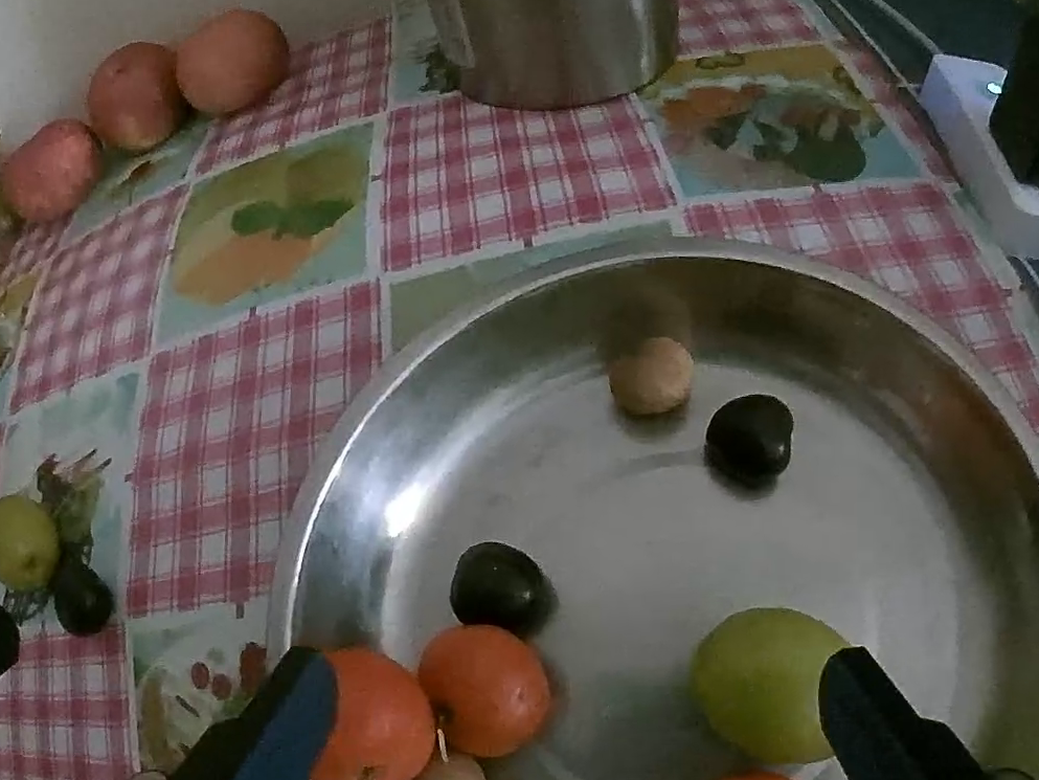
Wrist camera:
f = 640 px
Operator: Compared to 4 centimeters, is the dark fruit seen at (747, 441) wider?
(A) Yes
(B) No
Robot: (B)
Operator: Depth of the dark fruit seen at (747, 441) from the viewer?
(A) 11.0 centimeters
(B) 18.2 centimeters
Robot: (B)
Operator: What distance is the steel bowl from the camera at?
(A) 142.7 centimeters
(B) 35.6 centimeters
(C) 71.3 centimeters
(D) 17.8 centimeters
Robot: (D)
